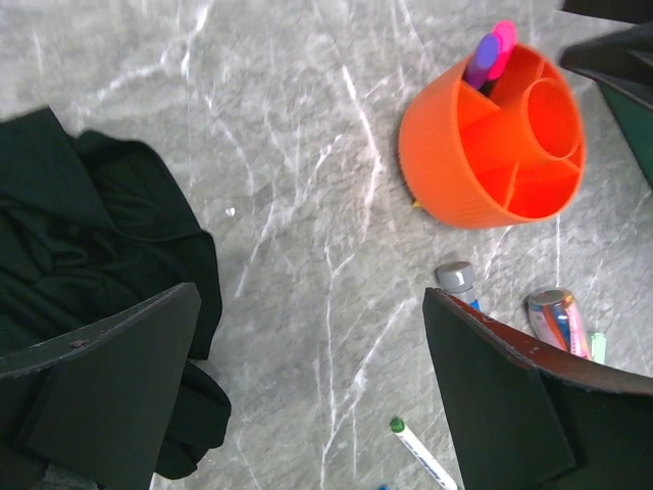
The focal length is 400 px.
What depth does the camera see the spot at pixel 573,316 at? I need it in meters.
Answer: 0.398
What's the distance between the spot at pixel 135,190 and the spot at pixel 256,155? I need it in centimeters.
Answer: 9.7
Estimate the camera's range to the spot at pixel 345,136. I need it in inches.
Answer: 14.2
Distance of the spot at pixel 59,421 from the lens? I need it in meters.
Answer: 0.073
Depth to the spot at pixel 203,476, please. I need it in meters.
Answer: 0.291
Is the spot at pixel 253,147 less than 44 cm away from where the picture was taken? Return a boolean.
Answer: true
